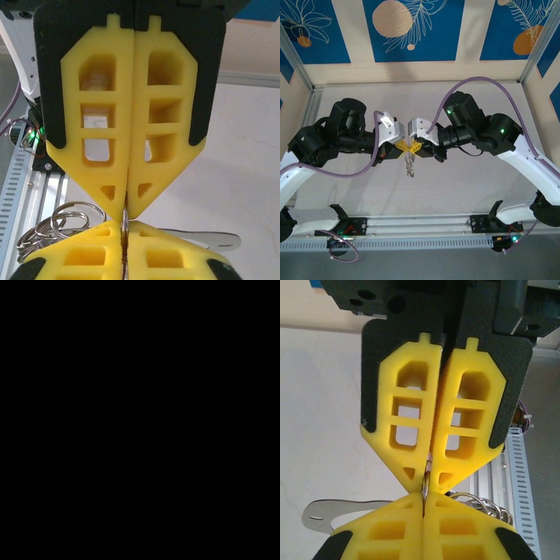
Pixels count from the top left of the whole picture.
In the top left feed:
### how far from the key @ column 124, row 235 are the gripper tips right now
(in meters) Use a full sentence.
From the end effector fingertips to the key @ column 124, row 235 it is 0.012 m.

